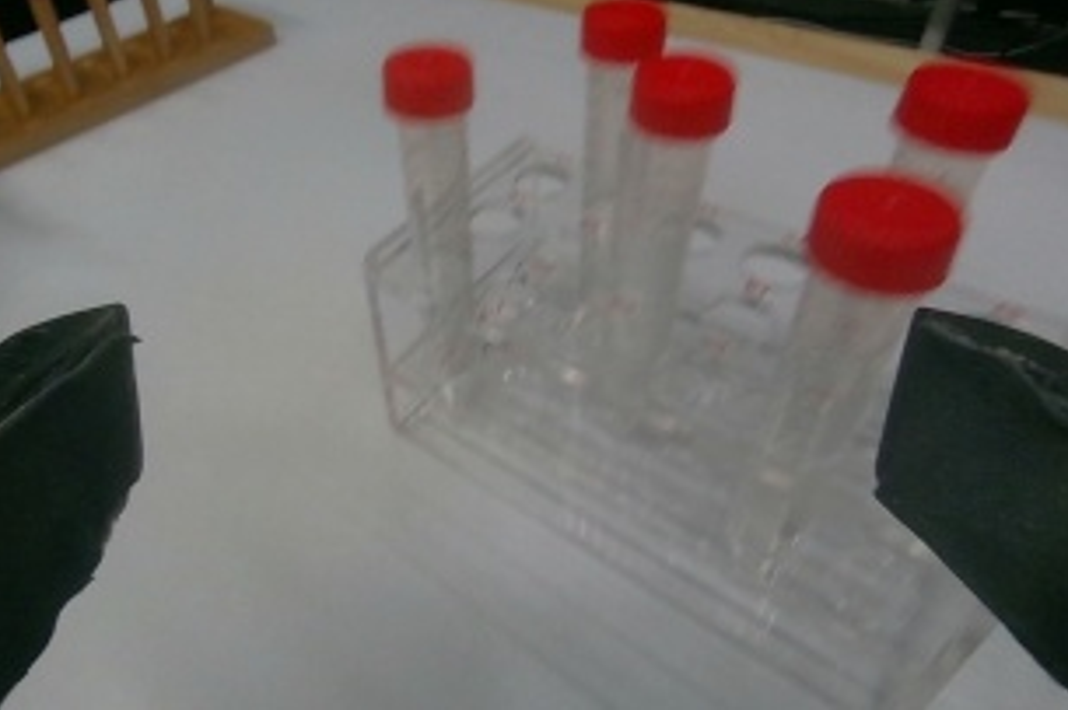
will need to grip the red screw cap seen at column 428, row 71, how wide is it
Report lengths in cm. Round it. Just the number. 2
